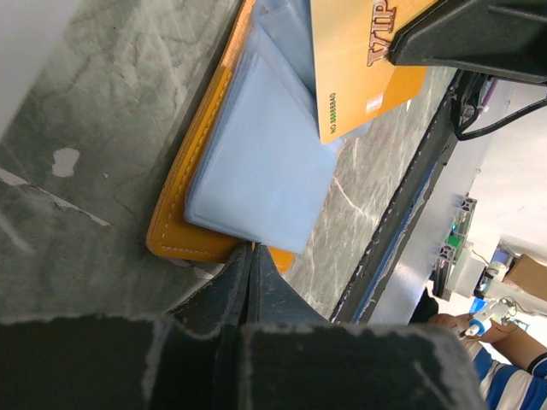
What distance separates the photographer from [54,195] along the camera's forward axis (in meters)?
0.085

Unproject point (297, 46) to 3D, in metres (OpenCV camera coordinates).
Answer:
(0.008, -0.053, 0.124)

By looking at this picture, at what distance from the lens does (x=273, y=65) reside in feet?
0.390

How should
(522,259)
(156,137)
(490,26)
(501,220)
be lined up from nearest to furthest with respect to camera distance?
(156,137) → (490,26) → (501,220) → (522,259)

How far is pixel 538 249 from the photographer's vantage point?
206.7 centimetres

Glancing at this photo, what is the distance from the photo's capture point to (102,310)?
109 mm

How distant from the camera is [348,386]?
3.0 cm

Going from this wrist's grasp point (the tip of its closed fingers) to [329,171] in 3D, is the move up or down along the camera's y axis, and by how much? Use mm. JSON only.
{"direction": "up", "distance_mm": 34}

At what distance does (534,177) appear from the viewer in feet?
4.681

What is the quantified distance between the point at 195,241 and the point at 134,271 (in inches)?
0.81

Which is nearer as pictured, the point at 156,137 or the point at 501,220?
the point at 156,137

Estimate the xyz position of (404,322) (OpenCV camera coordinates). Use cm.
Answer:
(25.5, 22.8, 71.6)

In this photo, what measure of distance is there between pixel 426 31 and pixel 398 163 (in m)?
0.180

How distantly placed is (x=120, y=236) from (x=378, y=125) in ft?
0.596

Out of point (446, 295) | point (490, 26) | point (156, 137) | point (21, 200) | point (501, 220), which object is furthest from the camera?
point (501, 220)

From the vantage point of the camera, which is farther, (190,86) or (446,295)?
(446,295)

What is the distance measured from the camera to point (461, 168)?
2.013 feet

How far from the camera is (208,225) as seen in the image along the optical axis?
116 millimetres

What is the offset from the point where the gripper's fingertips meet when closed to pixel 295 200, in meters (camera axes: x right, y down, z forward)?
(0.017, -0.020, 0.009)

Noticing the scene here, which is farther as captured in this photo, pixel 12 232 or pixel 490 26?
pixel 490 26

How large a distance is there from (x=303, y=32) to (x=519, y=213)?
6.689 ft

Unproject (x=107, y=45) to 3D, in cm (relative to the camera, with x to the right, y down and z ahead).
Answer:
(-3.8, -3.6, 8.3)

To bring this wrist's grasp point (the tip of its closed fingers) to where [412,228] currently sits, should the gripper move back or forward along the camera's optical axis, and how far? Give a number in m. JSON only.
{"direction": "forward", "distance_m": 0.265}

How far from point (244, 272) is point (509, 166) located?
164.8 cm

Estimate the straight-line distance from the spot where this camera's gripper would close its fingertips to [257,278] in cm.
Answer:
4.7

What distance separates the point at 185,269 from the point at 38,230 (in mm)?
56

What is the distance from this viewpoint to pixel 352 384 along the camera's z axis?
0.030 metres
